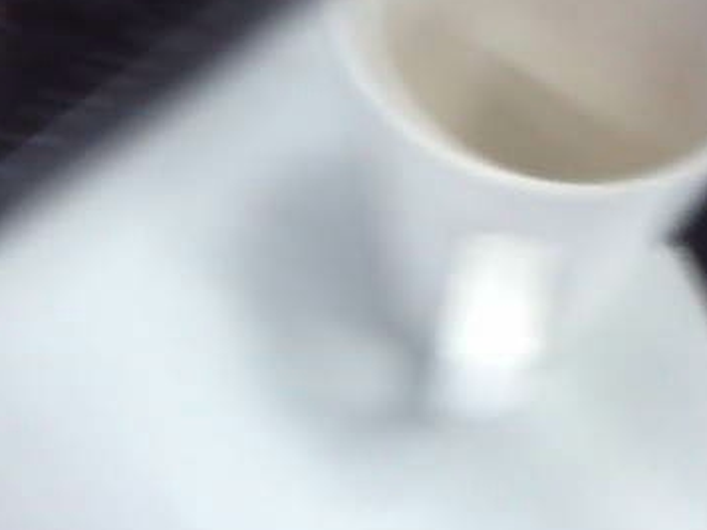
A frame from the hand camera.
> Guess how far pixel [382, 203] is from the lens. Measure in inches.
11.2 inches.
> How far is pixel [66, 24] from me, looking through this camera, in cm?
26.9 centimeters.
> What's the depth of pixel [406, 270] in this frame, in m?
0.276 meters.
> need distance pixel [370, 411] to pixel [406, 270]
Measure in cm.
4.5 centimeters.
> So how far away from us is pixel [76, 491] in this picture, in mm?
255 millimeters.
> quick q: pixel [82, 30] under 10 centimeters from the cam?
No.
